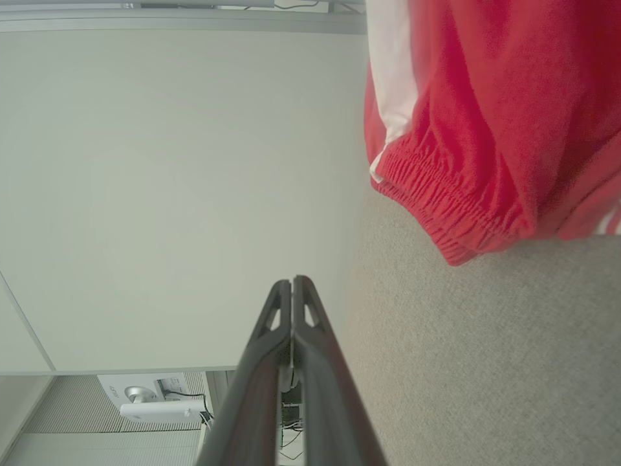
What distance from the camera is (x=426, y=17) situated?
16.1 cm

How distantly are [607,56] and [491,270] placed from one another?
0.376 feet

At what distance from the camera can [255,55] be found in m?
0.549

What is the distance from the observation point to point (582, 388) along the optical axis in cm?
13.6

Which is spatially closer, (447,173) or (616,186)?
(616,186)

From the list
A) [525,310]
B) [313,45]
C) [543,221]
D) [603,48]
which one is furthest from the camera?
[313,45]

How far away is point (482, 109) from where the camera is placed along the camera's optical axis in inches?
4.85

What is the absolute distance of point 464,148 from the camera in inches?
5.49

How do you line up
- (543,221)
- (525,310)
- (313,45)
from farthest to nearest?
(313,45) > (525,310) > (543,221)

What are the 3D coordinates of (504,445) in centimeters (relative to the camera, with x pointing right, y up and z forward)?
(10.7, -11.8, 17.9)

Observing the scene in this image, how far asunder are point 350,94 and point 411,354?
0.525 metres

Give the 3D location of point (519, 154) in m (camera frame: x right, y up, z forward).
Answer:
(0.073, 0.028, 0.114)

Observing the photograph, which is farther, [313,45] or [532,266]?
[313,45]

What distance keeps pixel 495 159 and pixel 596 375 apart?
0.095 m

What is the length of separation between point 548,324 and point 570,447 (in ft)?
0.177

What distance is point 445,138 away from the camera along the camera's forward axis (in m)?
0.143

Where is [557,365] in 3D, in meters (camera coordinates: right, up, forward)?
(0.111, -0.059, 0.147)

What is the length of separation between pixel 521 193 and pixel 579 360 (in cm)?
7.9

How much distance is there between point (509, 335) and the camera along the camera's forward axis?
0.173 m

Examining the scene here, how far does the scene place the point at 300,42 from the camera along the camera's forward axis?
0.588 meters

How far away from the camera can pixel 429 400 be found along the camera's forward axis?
253 millimetres

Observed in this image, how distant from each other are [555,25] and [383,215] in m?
0.255

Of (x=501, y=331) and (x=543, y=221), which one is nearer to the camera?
(x=543, y=221)
